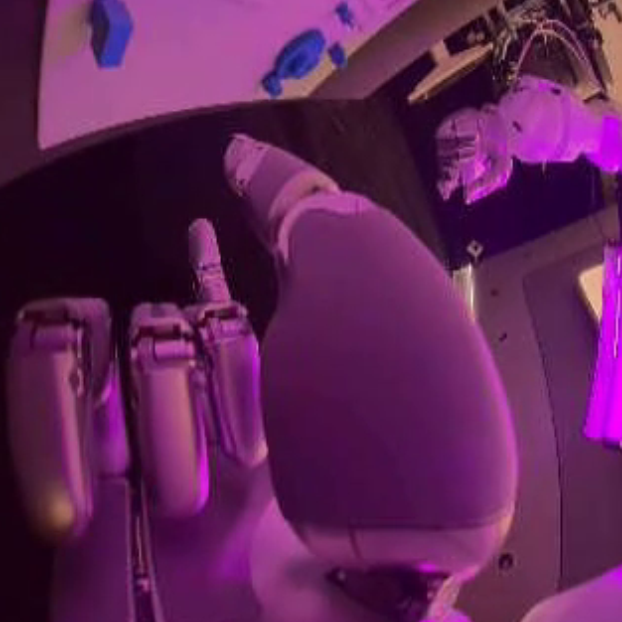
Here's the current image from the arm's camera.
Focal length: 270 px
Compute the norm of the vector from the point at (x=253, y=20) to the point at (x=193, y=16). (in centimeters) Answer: 5.6 cm
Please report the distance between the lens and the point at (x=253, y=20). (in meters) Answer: 0.148 m
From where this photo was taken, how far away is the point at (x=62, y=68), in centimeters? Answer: 7.4 cm
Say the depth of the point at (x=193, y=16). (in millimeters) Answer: 110 mm
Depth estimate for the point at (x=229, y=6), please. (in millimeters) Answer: 121 mm
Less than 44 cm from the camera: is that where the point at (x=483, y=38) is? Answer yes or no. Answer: no
